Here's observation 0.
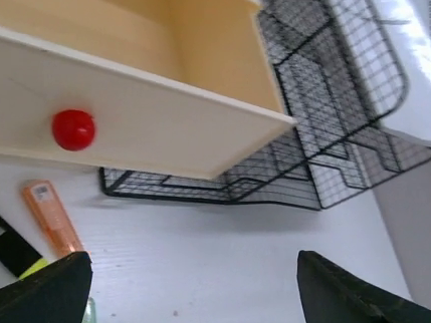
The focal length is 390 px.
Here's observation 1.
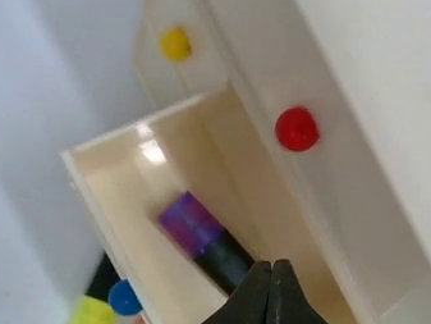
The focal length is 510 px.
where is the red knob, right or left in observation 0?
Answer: left
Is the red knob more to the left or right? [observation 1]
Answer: right
